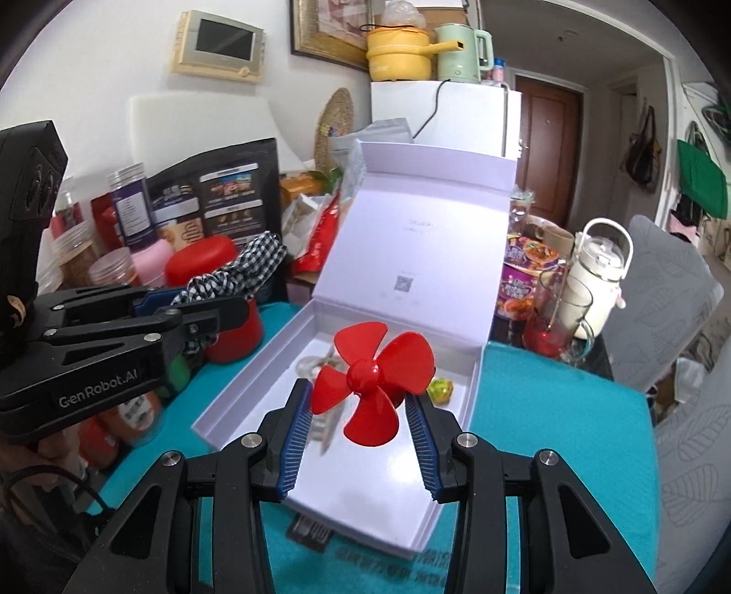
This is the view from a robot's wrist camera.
Distance from camera to the white jug near (x=594, y=274): does it exceed 20 cm?
A: Yes
B: No
Answer: A: Yes
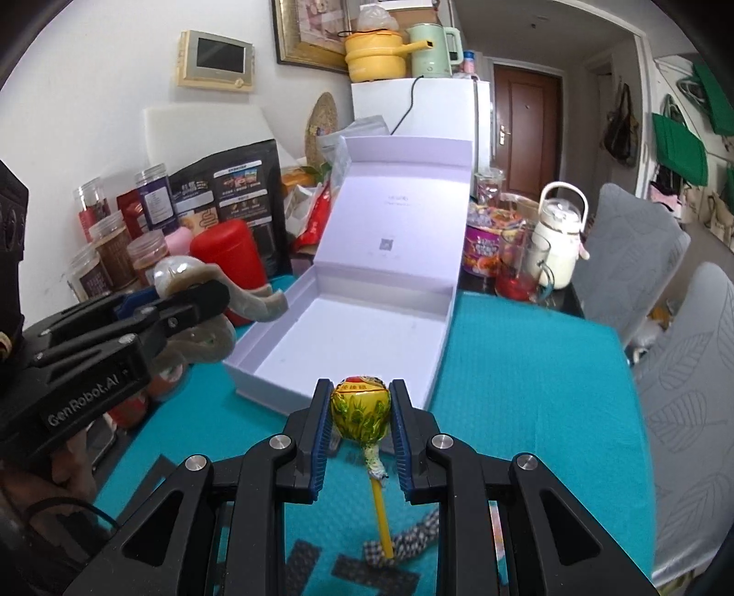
Distance from camera to the clip near (x=205, y=341): does it exceed 30 cm?
A: No
B: Yes
Answer: A: No
